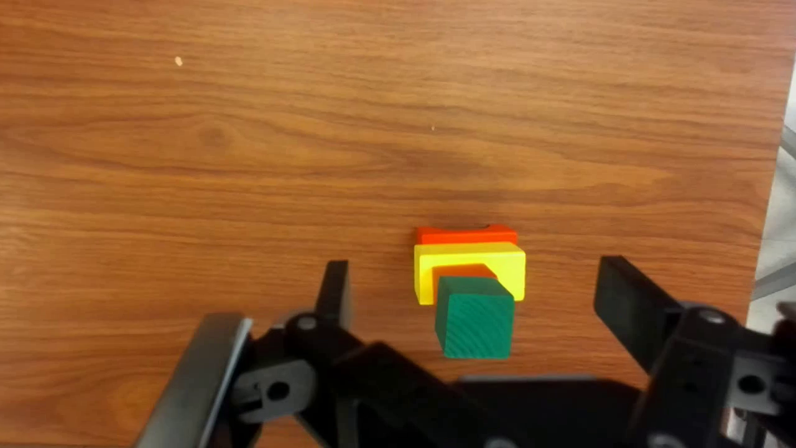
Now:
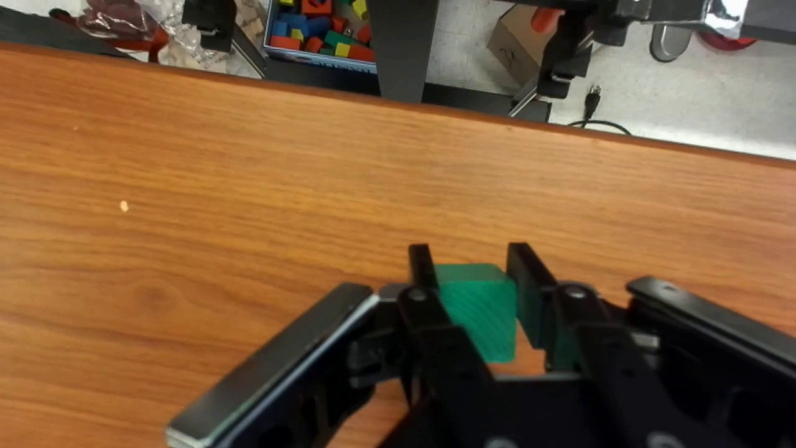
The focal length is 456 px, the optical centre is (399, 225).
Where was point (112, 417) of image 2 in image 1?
[194, 237]
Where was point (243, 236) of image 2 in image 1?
[282, 79]
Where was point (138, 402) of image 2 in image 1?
[213, 223]
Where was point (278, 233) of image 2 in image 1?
[311, 73]
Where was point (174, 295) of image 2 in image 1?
[231, 133]
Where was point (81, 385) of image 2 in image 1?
[164, 214]
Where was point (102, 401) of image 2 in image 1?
[184, 225]
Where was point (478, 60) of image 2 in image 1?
out of view
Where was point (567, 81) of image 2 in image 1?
out of view
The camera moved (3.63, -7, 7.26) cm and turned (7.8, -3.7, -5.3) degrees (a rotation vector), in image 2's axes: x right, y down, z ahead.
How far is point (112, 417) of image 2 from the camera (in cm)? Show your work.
Same point in image 1: (194, 237)
Lens distortion: small
Corrected for the turn = (194, 237) rotated by (-7.8, 3.7, 5.3) degrees = (224, 281)
Disparity in y = 281 − 417 = -136 px
Pixels from centre = 281 − 225 = 56 px
Depth = (focal length × move down − pixels from centre × move ahead) / disparity = (456 × (-7) − 56 × 7.26) / (-136) = (-3192 − 406.56) / (-136) = -3598.56 / (-136) = 26.5 cm
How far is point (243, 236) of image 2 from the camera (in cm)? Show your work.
Same point in image 1: (282, 79)
Lens distortion: small
Corrected for the turn = (282, 79) rotated by (-7.8, 3.7, 5.3) degrees = (327, 138)
Disparity in y = 138 − 236 = -98 px
Pixels from centre = 138 − 225 = -87 px
Depth = (focal length × move down − pixels from centre × move ahead) / disparity = (456 × (-7) − (-87) × 7.26) / (-98) = (-3192 − (-631.62)) / (-98) = -2560.38 / (-98) = 26.1 cm
